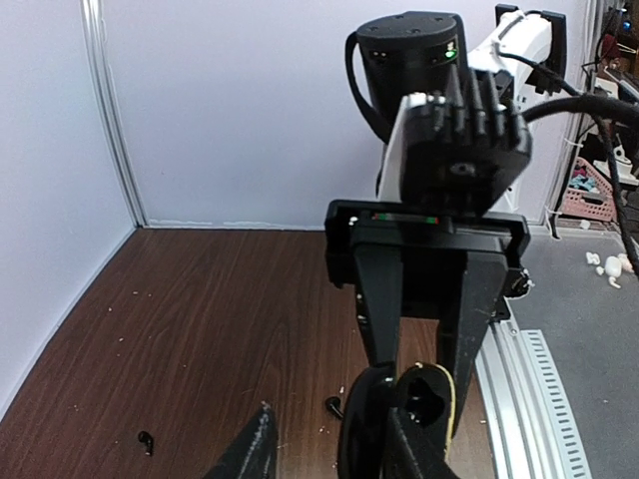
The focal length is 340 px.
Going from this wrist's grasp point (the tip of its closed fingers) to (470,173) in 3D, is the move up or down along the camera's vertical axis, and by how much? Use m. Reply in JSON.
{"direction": "up", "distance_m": 0.075}

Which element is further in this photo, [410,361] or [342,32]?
[342,32]

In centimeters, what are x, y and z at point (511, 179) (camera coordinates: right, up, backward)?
(5.4, 2.1, -8.8)

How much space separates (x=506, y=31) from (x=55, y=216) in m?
0.78

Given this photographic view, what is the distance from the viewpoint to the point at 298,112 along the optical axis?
2.004 feet

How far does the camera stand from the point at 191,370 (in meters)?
0.42

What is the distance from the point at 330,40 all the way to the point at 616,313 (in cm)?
72.6

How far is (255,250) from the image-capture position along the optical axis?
64.8cm

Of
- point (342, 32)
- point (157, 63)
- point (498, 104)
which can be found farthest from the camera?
point (157, 63)

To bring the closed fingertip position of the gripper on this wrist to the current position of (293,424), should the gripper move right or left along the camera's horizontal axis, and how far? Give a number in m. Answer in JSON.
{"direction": "left", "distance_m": 0.043}

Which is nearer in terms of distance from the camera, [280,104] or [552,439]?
[552,439]

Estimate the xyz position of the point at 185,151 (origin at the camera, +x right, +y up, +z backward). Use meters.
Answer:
(-0.316, 0.218, -0.677)

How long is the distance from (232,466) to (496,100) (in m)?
0.11

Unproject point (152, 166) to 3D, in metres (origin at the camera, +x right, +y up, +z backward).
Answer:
(-0.415, 0.198, -0.705)

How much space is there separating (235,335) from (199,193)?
1.309 ft

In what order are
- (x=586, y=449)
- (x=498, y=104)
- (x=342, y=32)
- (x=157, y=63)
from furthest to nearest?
(x=157, y=63) → (x=342, y=32) → (x=586, y=449) → (x=498, y=104)

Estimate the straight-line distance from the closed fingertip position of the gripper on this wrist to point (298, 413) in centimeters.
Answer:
32.1

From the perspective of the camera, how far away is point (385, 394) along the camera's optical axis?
4.21 inches

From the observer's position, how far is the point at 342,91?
1.903 feet

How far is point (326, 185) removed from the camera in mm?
695

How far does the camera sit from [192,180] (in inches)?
28.22

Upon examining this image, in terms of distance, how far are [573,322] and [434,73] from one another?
51.4 centimetres

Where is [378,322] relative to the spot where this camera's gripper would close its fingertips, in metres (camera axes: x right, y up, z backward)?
(0.019, 0.024, -0.038)

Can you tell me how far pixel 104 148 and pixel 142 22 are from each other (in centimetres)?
29.3

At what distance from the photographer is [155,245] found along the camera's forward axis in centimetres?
67.4

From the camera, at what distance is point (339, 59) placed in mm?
545

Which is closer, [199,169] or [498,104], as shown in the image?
[498,104]
